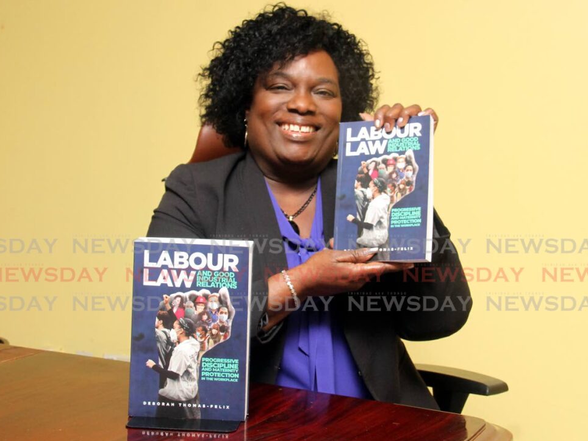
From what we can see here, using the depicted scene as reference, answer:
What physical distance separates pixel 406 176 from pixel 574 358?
1046mm

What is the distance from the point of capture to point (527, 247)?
6.06 feet

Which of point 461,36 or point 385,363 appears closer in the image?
point 385,363

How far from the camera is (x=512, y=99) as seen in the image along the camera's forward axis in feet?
6.01

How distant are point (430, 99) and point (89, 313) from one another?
1.54 metres

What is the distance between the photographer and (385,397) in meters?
1.27

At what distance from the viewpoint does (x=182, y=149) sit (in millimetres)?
2383

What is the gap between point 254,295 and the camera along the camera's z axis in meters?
1.14

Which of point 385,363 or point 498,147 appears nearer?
point 385,363

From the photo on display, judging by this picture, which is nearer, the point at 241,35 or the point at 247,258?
the point at 247,258

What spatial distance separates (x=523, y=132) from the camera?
1.83m

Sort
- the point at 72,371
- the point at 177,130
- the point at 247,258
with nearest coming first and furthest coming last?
the point at 247,258 → the point at 72,371 → the point at 177,130

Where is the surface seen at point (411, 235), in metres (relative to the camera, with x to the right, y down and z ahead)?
(0.19, 0.02, 1.07)

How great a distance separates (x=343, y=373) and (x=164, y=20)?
1.62 m

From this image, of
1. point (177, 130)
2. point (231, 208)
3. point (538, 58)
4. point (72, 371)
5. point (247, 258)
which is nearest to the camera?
point (247, 258)

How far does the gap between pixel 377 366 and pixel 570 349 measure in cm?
80

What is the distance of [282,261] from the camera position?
131 centimetres

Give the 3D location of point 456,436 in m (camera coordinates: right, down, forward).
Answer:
(0.21, 0.28, 0.85)

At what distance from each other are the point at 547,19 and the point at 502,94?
23cm

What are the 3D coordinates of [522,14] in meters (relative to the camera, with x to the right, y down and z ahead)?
(0.63, -0.57, 1.80)

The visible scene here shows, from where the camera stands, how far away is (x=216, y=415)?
89cm

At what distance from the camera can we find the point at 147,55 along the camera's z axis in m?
2.44

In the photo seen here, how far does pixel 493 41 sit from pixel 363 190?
38.9 inches
